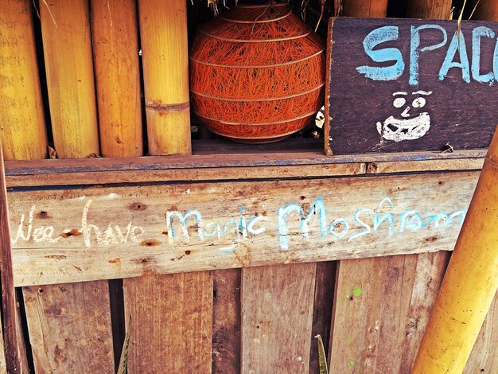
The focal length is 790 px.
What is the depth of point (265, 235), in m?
1.812
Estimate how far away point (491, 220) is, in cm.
126.6
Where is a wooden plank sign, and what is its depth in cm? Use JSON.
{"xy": [231, 223], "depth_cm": 178.3}
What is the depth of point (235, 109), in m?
1.697
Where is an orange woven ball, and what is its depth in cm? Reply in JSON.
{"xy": [257, 74], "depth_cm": 166.1}
